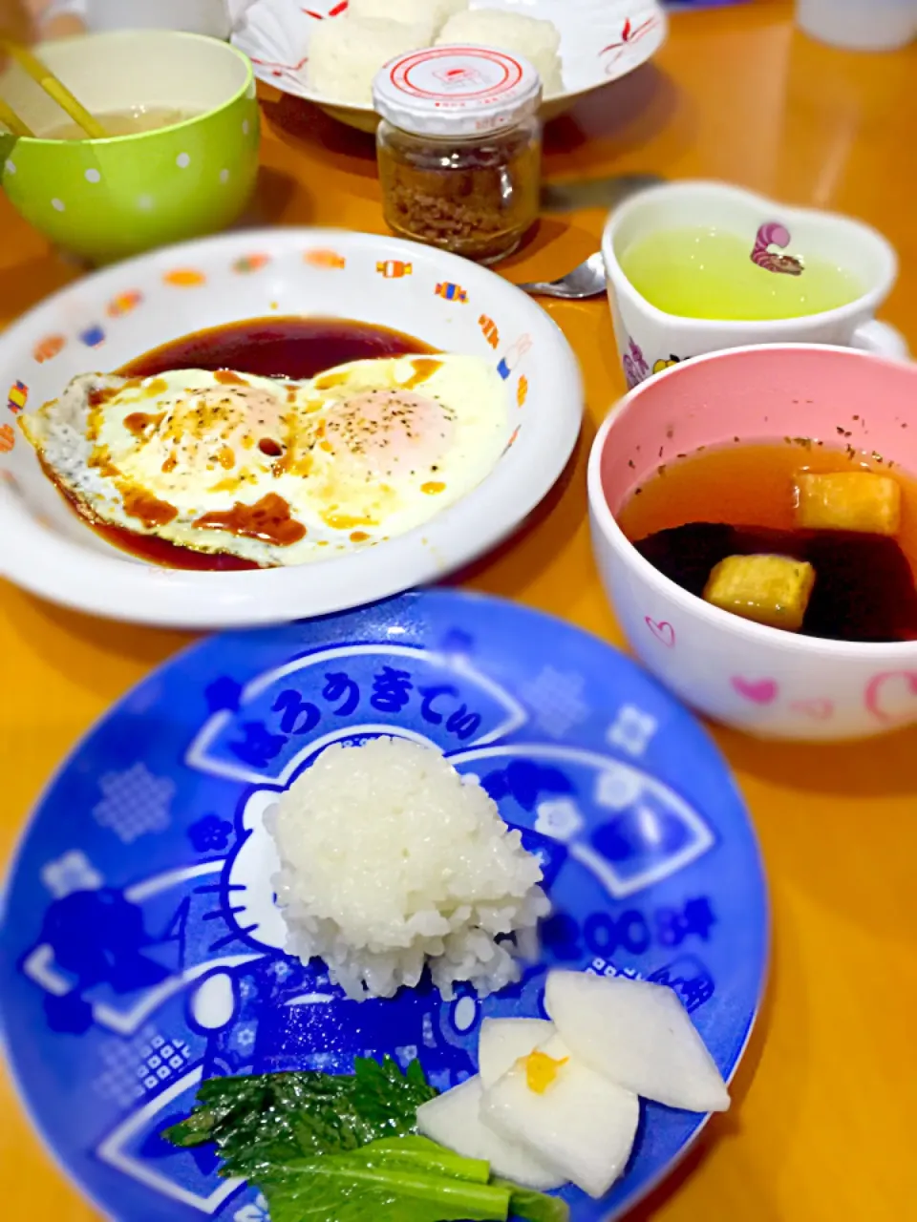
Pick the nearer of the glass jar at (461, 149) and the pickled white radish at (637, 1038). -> The pickled white radish.
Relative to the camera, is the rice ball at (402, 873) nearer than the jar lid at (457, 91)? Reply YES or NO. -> YES.
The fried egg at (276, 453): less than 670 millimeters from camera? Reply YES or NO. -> YES.
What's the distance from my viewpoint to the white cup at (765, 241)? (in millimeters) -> ~463 millimeters.
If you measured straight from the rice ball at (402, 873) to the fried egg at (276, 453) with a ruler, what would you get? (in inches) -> ~7.0 inches.
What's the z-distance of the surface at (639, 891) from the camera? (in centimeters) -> ~35.7 centimeters.
